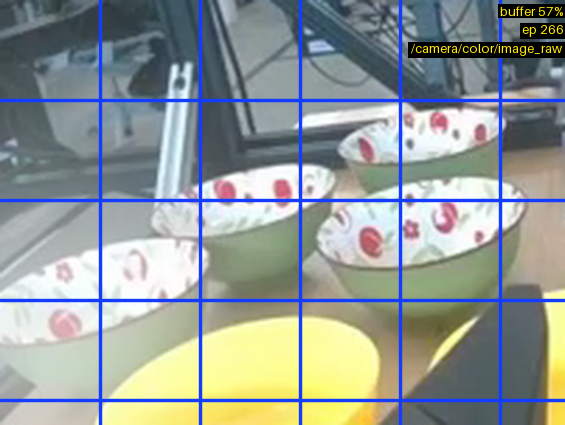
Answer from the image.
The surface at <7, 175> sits 83.3 centimeters from the camera.
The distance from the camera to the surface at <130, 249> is 52.1 centimeters.
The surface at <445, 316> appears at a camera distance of 45.1 centimeters.
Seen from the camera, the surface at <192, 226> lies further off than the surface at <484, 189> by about 7.7 centimeters.
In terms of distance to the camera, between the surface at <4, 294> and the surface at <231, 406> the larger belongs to the surface at <4, 294>.
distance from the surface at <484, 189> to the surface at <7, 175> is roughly 47.8 centimeters
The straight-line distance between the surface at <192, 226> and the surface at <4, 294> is 11.3 centimeters.
